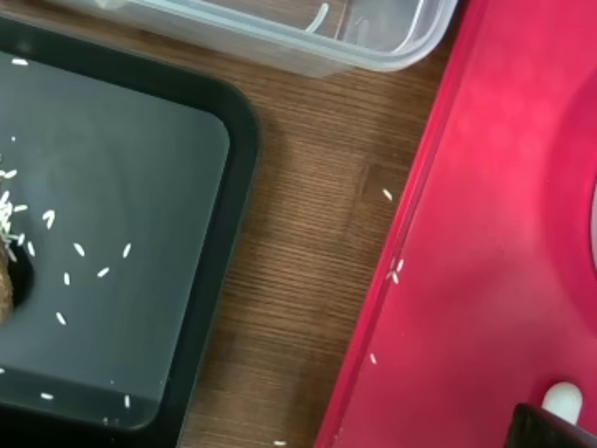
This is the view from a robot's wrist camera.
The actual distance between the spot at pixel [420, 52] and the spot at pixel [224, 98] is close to 10.4 cm.
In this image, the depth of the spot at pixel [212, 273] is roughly 25.7 cm.
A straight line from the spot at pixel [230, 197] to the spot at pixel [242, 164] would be 1.7 cm long.
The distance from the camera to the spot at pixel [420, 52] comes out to 17.0 cm.
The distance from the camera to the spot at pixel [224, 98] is 24.6 cm.
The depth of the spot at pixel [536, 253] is 29.7 cm.
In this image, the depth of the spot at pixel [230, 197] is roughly 25.7 cm.
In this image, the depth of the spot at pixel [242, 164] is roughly 25.5 cm.
